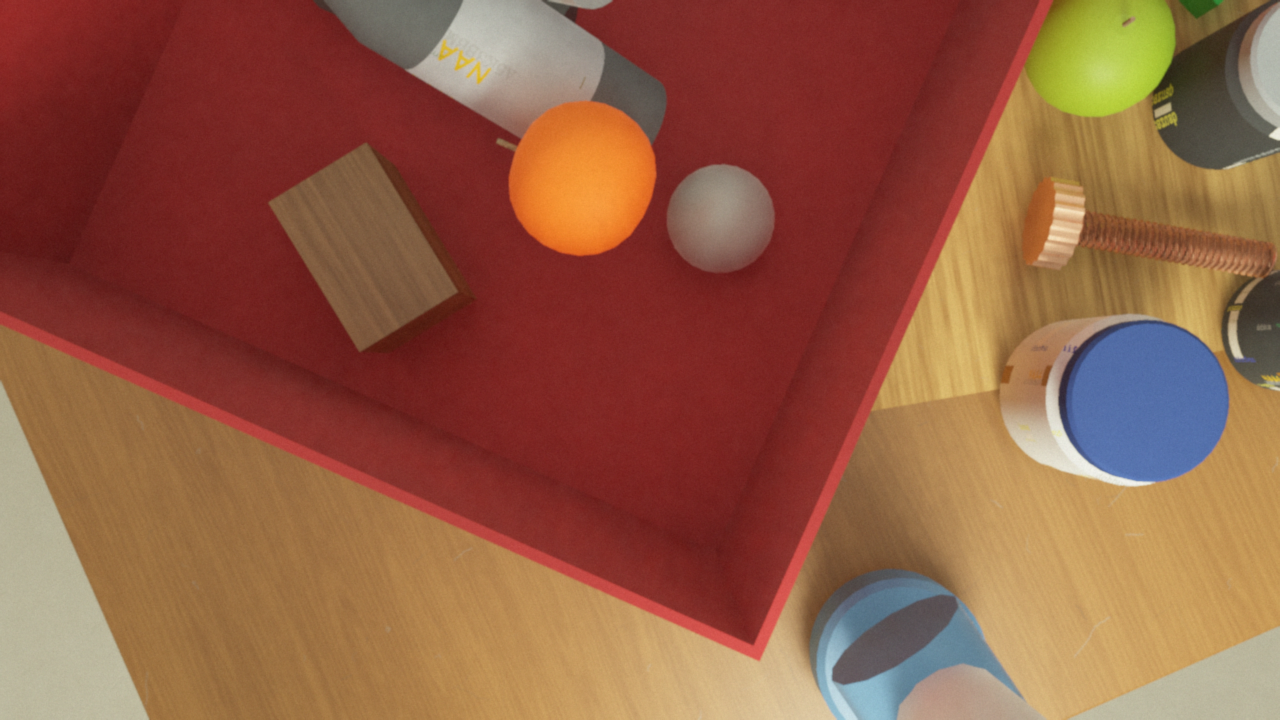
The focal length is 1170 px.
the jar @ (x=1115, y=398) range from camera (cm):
55
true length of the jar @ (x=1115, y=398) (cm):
11
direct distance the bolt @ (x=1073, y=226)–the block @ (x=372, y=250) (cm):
36
